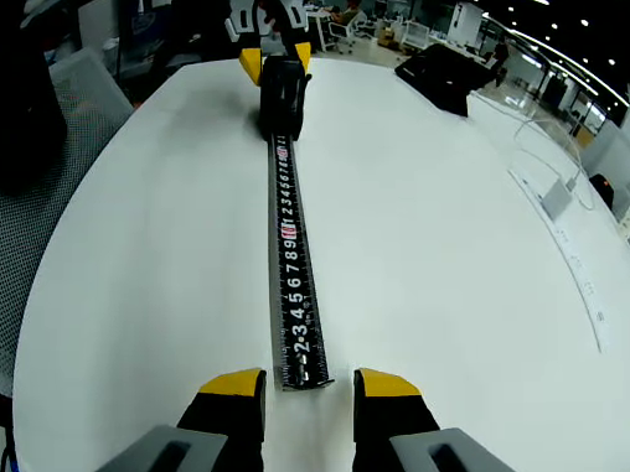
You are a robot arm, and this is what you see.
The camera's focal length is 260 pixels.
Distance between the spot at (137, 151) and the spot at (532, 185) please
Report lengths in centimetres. 57.1cm
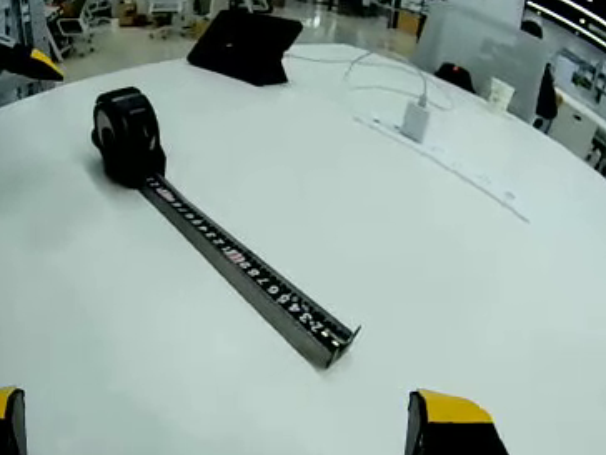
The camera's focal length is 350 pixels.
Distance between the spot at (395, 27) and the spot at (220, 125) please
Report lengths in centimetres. 562.5cm
